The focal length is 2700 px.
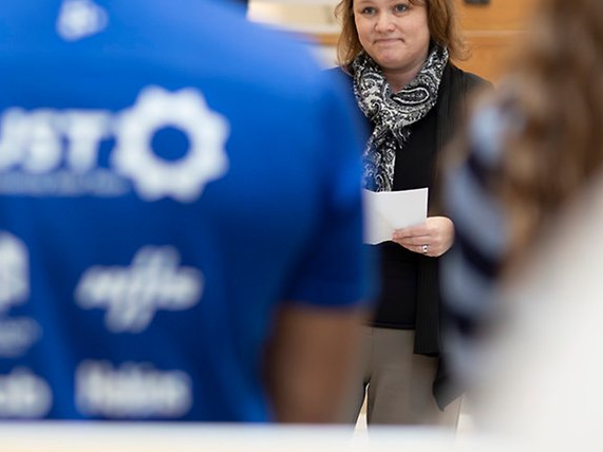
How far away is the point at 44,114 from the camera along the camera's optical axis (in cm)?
222

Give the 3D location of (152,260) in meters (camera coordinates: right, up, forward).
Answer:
(-0.12, -0.03, 2.22)

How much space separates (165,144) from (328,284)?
0.96 feet

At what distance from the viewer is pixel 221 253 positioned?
2254 mm

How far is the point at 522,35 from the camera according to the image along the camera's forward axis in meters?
2.02

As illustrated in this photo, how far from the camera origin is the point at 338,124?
2.34 m

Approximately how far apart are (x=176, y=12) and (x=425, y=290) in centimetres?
398

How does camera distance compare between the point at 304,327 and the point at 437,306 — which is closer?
the point at 304,327

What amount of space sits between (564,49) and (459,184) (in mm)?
229

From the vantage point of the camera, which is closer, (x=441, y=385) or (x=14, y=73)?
(x=14, y=73)

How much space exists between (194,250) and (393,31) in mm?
4360

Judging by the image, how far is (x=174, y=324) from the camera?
226 centimetres

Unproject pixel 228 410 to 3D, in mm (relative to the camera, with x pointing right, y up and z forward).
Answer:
(-63, -160, 2339)

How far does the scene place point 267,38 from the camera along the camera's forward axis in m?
2.35

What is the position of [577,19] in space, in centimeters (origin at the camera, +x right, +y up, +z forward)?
(19, 14, 188)

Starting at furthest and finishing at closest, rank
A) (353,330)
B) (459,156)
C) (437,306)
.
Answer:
(437,306), (353,330), (459,156)

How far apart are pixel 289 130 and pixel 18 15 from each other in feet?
0.83

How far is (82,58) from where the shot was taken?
2.25 metres

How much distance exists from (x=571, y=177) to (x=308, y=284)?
61cm

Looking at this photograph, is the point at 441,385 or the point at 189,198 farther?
the point at 441,385

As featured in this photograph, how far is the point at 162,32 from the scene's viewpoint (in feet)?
7.51

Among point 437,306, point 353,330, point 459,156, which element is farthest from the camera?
point 437,306

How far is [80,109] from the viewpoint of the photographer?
2217 mm
